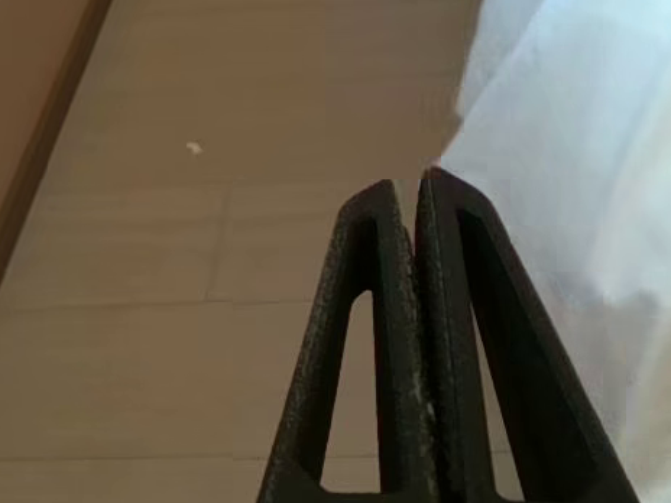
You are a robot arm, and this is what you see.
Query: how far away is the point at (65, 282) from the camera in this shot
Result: Roughly 111.0 cm.
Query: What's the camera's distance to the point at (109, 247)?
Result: The depth is 114.0 cm.
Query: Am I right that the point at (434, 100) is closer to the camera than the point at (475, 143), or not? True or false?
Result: false
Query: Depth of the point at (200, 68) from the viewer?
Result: The camera is 137.3 cm from the point at (200, 68).
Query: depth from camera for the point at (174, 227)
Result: 115.0 cm or so.
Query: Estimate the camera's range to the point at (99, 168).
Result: About 124.6 cm from the camera.
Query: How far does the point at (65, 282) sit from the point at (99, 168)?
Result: They're about 20.1 cm apart.
